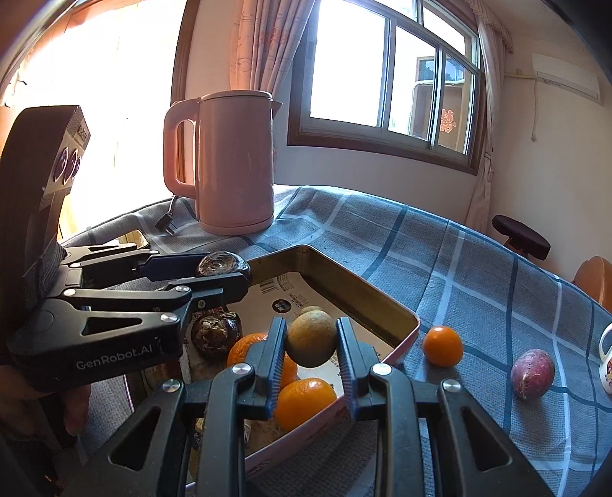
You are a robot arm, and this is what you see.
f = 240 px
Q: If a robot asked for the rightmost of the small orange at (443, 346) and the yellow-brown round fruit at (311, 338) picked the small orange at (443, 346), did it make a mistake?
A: No.
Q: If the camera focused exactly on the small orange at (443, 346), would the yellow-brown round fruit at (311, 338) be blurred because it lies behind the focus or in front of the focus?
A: In front of the focus.
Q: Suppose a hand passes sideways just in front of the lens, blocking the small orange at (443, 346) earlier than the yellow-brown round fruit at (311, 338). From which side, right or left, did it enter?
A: Right.
